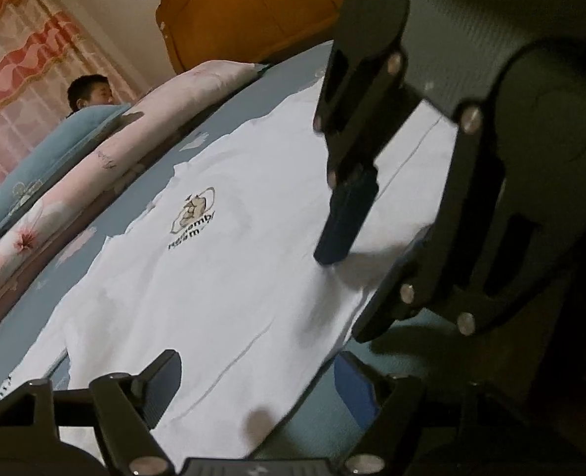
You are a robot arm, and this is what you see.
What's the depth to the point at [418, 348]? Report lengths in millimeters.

approx. 149 millimetres

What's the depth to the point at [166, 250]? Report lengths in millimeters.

approx. 390 millimetres

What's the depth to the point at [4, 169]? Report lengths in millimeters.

approx. 1898 millimetres

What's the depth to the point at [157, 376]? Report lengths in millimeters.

approx. 111 millimetres

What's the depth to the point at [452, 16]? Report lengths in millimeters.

approx. 90 millimetres

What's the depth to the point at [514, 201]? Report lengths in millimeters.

approx. 80 millimetres

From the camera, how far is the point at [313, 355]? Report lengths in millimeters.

approx. 172 millimetres

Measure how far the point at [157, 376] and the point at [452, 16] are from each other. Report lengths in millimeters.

approx. 150 millimetres

